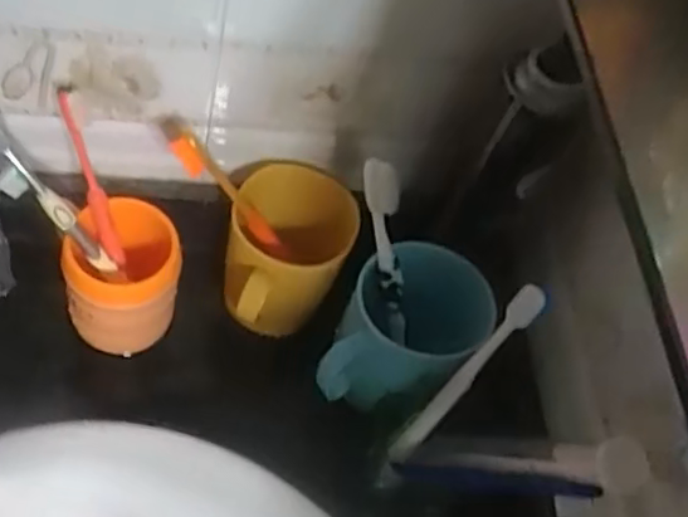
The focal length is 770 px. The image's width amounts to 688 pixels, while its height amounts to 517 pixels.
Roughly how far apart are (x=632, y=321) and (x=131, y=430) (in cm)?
29.7

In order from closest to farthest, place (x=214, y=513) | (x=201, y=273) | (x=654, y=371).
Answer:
(x=654, y=371) < (x=214, y=513) < (x=201, y=273)

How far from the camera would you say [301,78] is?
493mm

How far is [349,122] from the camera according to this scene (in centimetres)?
52.9

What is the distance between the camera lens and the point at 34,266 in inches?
22.59

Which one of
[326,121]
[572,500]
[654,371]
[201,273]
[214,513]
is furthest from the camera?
[201,273]

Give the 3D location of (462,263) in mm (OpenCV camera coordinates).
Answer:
(70, 5, 514)

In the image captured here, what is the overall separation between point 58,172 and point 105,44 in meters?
0.12

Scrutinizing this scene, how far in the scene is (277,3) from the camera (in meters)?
0.54

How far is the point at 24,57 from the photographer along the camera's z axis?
0.45m

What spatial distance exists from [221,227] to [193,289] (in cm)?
6.4

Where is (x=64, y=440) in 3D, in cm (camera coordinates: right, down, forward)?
(-18.2, 11.9, 46.8)

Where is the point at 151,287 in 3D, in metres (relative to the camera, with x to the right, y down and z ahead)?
(-0.122, 0.018, 0.471)

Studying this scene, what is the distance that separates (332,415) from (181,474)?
0.552 feet

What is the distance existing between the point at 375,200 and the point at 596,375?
0.15 meters

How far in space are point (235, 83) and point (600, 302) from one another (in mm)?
247

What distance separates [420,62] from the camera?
495mm

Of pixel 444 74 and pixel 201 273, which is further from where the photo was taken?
pixel 201 273

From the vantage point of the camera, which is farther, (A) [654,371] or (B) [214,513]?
(B) [214,513]

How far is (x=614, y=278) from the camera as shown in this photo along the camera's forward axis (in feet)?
1.50

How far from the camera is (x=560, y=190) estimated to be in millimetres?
474

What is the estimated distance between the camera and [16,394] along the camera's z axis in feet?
1.99
